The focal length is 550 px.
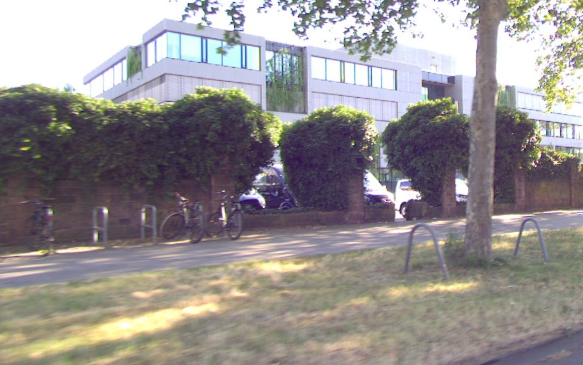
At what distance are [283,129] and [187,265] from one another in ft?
34.5

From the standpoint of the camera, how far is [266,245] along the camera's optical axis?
12099mm

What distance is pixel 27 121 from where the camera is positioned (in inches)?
520

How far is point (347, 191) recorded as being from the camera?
18.3 metres

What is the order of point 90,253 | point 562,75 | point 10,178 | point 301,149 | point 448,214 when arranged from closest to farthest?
point 448,214, point 90,253, point 10,178, point 301,149, point 562,75

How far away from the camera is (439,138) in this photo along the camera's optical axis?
67.5 feet

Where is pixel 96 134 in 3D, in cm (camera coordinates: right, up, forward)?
(-456, 112, 1407)

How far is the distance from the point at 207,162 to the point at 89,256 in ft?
16.1

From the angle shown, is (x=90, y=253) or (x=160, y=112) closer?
(x=90, y=253)

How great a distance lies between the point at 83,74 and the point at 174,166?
66.5 m

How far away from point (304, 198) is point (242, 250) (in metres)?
7.29

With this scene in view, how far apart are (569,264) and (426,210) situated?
467 inches

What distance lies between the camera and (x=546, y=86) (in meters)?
28.0

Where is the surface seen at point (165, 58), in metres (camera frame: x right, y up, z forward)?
(-10.83, 10.52, 50.87)

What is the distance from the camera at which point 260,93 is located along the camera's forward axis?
183ft

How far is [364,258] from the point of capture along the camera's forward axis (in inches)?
374

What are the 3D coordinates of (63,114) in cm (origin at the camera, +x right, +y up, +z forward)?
(-516, 152, 1367)

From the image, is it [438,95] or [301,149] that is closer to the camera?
[301,149]

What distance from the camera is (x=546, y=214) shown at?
19.9 m

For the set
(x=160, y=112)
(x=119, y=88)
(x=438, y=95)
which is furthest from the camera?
(x=119, y=88)

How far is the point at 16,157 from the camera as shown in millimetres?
13323

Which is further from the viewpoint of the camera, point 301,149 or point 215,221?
point 301,149

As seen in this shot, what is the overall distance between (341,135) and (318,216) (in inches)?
106
